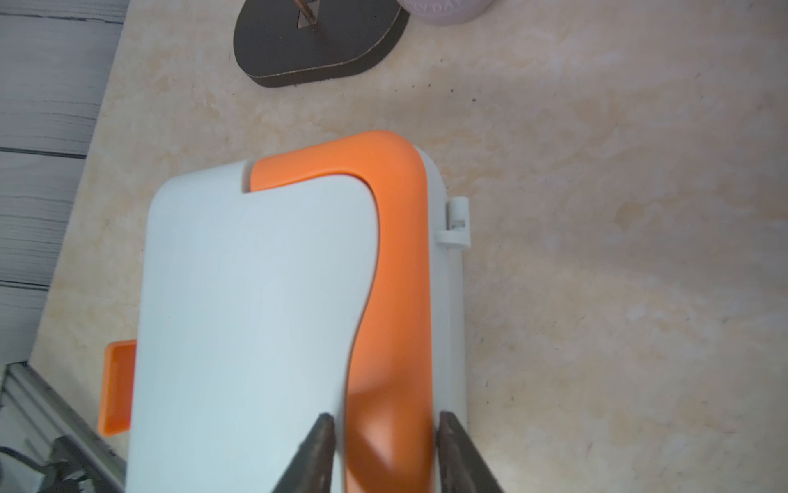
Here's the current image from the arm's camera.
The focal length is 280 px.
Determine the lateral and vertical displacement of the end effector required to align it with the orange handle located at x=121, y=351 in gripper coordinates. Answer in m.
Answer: 0.147 m left and 0.022 m down
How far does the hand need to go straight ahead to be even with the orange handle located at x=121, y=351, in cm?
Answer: about 4.8 cm
